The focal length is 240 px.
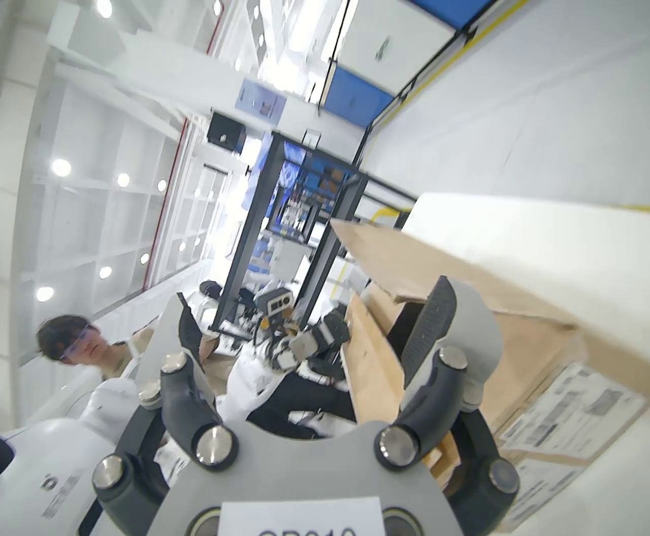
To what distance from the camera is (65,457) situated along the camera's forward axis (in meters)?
0.374

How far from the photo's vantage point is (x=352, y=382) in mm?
376

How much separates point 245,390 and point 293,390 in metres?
0.614

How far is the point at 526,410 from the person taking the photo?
6.13 inches

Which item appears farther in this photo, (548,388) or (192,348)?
(548,388)

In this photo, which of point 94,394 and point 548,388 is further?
point 94,394

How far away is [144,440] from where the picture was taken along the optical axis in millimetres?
69

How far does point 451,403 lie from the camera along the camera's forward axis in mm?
63

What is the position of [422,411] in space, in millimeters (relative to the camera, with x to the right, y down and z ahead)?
(28, 36, 62)

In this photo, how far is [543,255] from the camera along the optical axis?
30.7cm

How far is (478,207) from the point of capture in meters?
0.461

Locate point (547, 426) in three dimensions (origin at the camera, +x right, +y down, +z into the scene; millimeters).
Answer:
(170, 112, 162)

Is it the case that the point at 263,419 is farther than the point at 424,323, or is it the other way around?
the point at 263,419

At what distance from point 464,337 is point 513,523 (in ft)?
1.007

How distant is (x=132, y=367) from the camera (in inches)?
37.11

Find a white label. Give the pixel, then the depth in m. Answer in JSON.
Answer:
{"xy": [569, 411], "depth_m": 0.157}

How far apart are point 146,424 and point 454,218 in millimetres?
600

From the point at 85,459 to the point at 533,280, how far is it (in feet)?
2.440
